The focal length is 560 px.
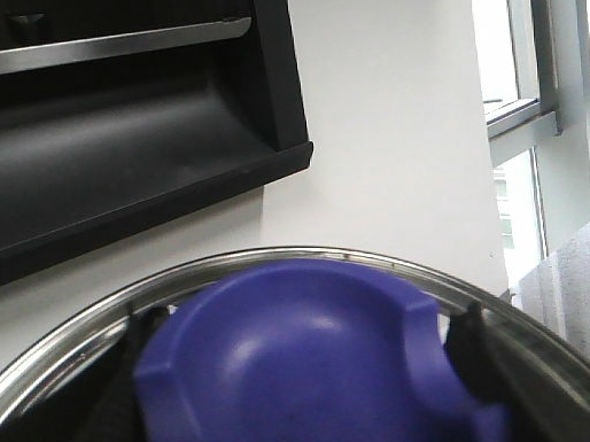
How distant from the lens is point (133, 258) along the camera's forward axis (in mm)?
436

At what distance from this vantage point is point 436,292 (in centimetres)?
18.3

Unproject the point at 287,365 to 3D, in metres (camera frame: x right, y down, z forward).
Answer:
(-0.001, 0.028, 0.113)

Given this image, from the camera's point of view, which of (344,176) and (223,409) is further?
(344,176)

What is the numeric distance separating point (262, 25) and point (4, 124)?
0.188 meters

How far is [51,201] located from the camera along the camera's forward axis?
0.357m

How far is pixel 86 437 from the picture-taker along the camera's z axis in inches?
3.40

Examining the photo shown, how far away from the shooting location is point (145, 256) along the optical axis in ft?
1.452

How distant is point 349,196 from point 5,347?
1.117 feet

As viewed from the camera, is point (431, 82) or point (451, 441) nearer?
point (451, 441)

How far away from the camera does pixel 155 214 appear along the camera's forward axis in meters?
0.382

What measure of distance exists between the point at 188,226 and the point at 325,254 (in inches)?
12.09

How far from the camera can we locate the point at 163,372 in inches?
3.82

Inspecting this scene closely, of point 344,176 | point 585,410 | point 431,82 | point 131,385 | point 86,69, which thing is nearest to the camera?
point 585,410

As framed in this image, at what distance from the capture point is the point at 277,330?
0.384ft

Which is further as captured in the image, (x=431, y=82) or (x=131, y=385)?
(x=431, y=82)

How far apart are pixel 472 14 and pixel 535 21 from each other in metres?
1.007

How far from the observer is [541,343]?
0.505ft

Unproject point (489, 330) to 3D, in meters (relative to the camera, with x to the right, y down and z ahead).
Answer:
(0.036, 0.020, 0.106)

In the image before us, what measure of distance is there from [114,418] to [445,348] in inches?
2.49

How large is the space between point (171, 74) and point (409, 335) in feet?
1.155

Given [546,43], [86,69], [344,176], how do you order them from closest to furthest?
[86,69] < [344,176] < [546,43]

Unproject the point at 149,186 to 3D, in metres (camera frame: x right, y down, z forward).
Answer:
(-0.100, -0.024, 0.393)
